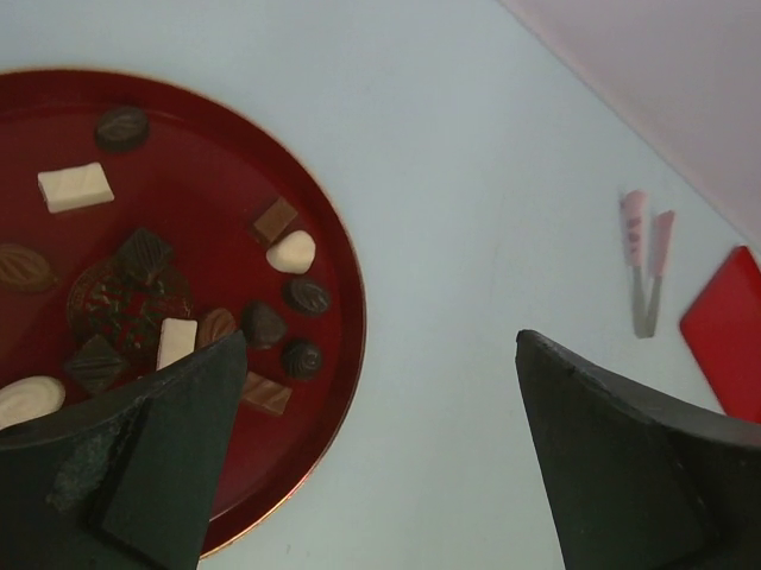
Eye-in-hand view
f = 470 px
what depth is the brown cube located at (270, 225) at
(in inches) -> 12.9 inches.
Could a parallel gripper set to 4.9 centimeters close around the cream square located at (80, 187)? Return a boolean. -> True
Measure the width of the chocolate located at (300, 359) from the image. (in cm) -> 2.8 centimeters.
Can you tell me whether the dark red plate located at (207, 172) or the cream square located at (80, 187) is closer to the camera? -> The cream square.
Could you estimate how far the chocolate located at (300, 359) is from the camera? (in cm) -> 31.4 centimeters.
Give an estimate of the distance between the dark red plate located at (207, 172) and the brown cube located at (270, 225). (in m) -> 0.060 meters.
